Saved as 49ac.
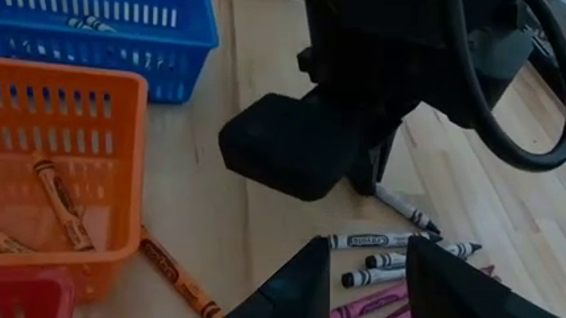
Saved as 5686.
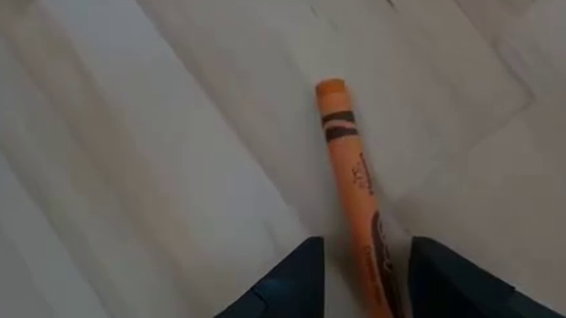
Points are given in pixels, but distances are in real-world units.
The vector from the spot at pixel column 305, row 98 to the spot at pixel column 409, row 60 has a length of 0.027 meters.
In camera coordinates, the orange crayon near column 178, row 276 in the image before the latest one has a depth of 0.217 meters.
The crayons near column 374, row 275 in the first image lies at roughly 0.246 meters from the camera.
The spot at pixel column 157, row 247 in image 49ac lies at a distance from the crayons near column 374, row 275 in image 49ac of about 0.121 meters.
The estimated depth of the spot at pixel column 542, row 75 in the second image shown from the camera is 0.097 meters.
